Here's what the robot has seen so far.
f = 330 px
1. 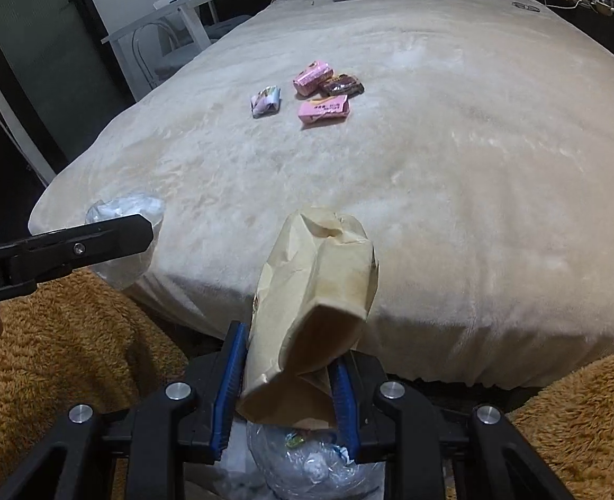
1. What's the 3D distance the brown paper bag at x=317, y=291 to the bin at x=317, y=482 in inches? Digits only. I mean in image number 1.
23
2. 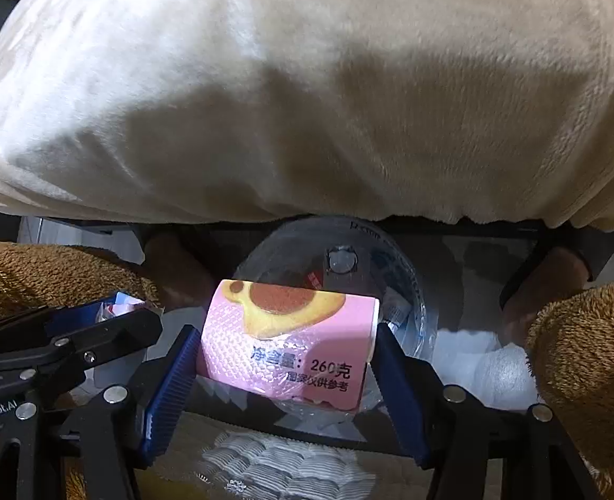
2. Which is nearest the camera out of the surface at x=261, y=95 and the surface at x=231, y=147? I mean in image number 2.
surface at x=261, y=95
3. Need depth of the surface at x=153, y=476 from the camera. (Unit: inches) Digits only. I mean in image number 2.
9
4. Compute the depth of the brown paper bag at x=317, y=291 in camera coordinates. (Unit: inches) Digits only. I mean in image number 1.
3
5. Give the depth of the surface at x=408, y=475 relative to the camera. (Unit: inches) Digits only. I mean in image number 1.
2
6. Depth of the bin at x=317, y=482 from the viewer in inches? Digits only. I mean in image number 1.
20
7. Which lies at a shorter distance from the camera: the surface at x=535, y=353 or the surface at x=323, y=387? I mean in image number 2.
surface at x=323, y=387
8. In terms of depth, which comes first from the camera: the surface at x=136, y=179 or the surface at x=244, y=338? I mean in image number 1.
surface at x=244, y=338
